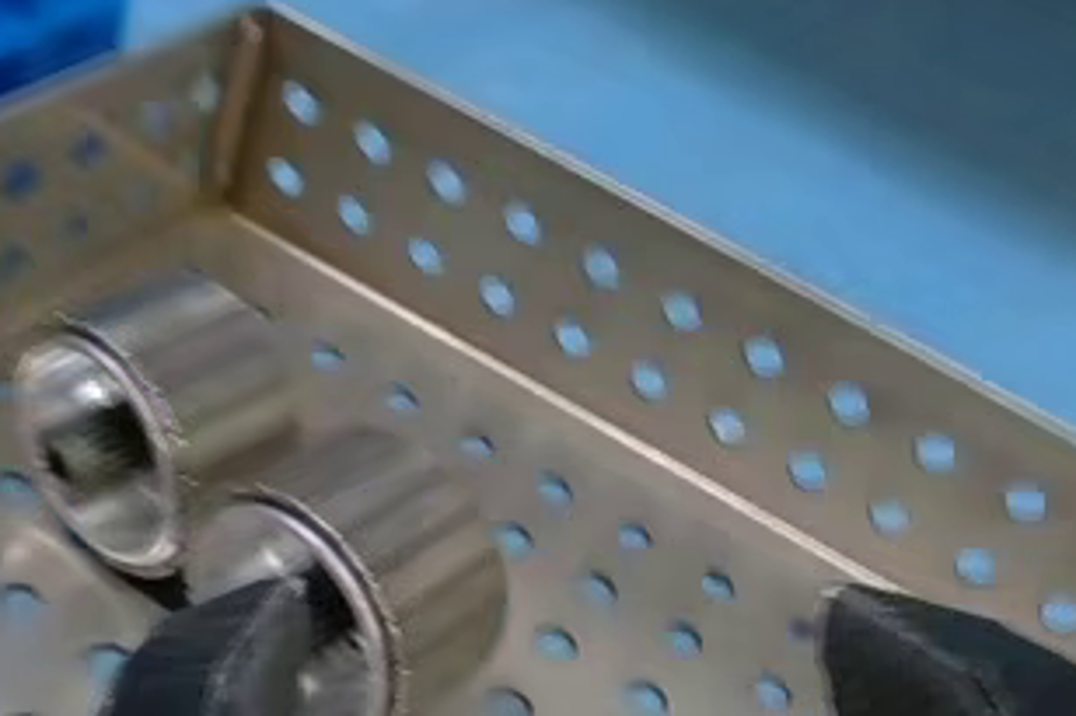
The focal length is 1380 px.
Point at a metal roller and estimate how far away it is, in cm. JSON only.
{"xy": [358, 518], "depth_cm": 16.6}
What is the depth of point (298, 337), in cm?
22.9
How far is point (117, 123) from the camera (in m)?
0.211
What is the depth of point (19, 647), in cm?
16.9
